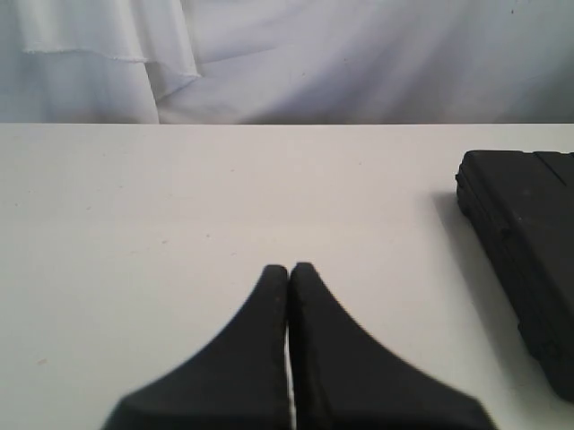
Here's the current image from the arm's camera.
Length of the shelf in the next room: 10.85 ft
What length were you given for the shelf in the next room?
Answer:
The shelf in the next room is 10.85 ft long.
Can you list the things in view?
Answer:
A white table, a black case-like object, white fabric behind the table, and the dark gripper
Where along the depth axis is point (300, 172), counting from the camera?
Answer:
56.3 cm.
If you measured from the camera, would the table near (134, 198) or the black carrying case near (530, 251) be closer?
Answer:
The black carrying case.
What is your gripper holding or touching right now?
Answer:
Nothing
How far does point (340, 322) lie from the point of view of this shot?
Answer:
8.5 cm.
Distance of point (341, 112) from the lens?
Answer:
89.5 cm.
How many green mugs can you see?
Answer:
None
